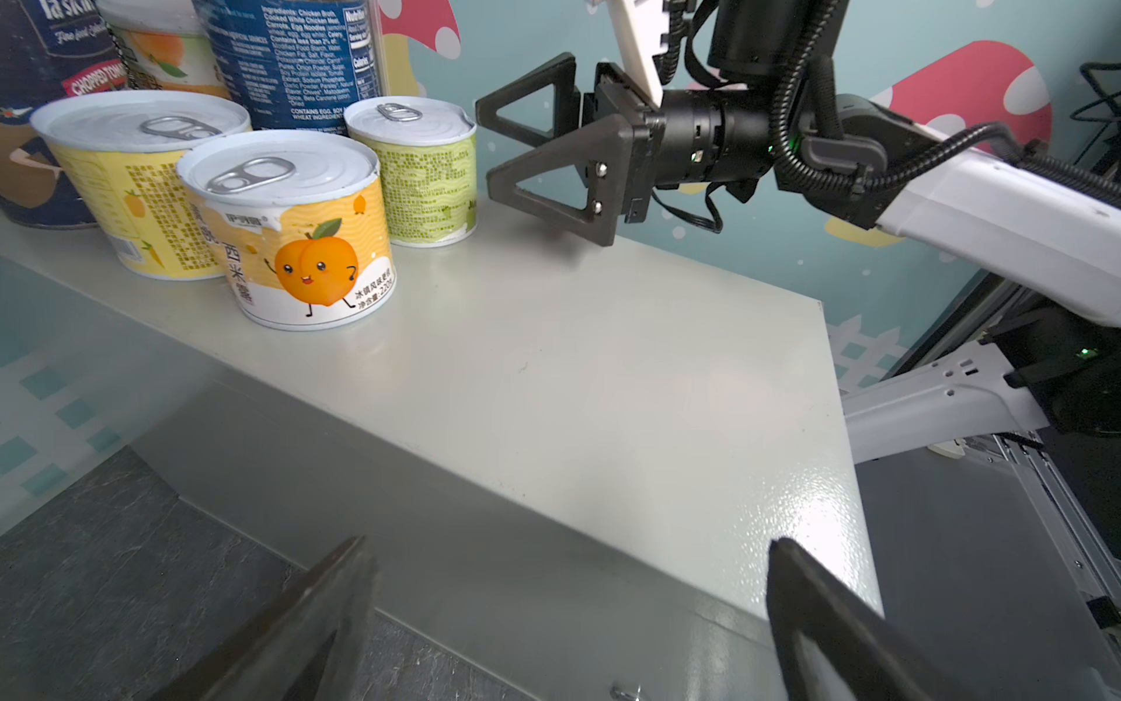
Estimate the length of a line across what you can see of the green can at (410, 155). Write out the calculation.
True size: about 9.3 cm
Edge pixels: (410, 97), (411, 245)
Apparent size = sqrt((411 - 410)^2 + (245 - 97)^2) = 148 px
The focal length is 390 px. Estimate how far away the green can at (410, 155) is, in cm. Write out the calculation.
Depth = focal length * true size / apparent size = 390 * 9.3 / 148 = 24.5 cm
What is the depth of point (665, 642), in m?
0.172
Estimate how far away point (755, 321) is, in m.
0.247
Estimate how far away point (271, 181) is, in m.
0.163
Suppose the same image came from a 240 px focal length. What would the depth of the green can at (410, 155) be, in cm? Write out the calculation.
Depth = focal length * true size / apparent size = 240 * 9.3 / 148 = 15.1 cm
